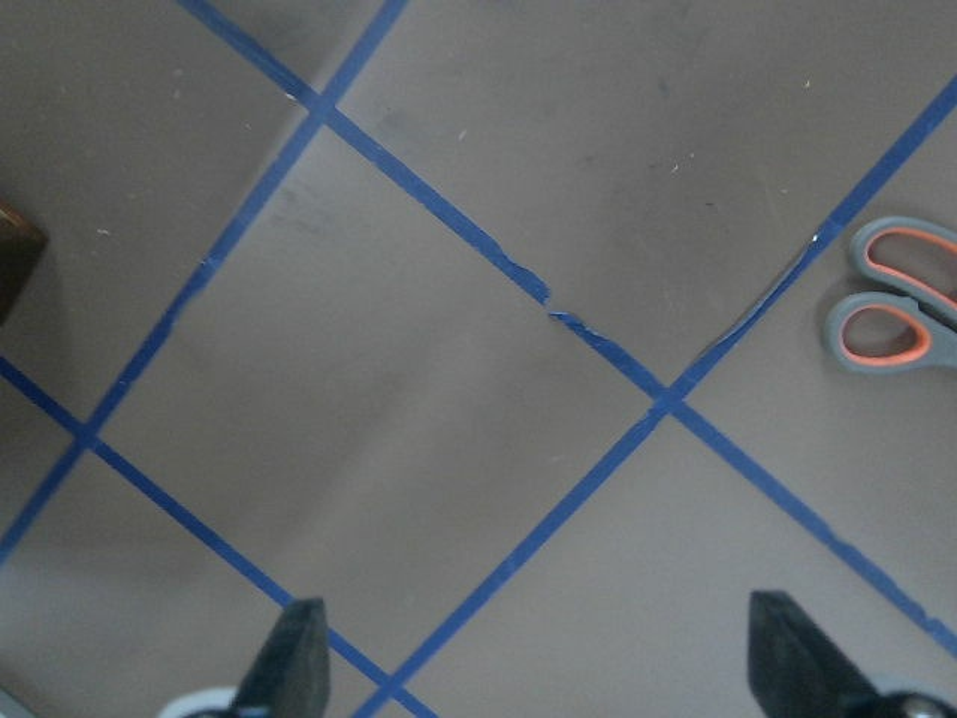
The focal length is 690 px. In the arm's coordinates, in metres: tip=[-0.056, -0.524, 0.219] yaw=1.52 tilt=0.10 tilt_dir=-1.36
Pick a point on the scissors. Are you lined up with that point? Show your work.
Scissors: pixel (935, 337)
Spot straight below the gripper: (547, 414)
Offset right in the image ≈ 0.189 m
Offset up in the image ≈ 0.042 m
Image right, in the arm's axes = (cos(yaw), sin(yaw)) = (cos(1.52), sin(1.52)) = (0.051, 0.999)
Image up, in the arm's axes = (-sin(yaw), cos(yaw)) = (-0.999, 0.051)
Move = offset right × image right + offset up × image up = 0.189 × (0.051, 0.999) + 0.042 × (-0.999, 0.051) = (-0.032, 0.191) m
Target = tip + move = (-0.056, -0.524) + (-0.032, 0.191) = (-0.088, -0.333) m
Distance to move = √((-0.032)² + 0.191²) = 0.194 m
Lined up (within 0.02 m)? 0.194 ≥ 0.02, so no
